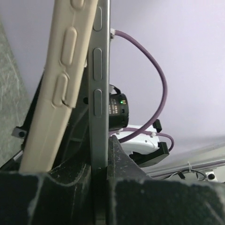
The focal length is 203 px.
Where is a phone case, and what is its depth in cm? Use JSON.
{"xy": [60, 70], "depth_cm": 8.0}
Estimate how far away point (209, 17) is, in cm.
74.7
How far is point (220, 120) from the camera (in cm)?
87.9
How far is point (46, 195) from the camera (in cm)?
3.5
